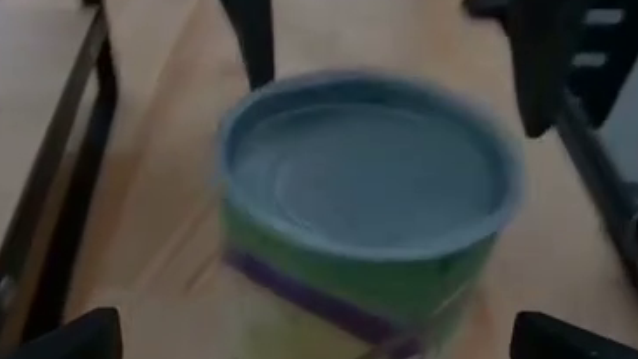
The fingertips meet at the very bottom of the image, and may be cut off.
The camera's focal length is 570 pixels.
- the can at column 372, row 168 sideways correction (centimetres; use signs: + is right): 1
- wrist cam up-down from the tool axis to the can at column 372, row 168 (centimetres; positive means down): -3
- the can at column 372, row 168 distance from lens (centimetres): 13
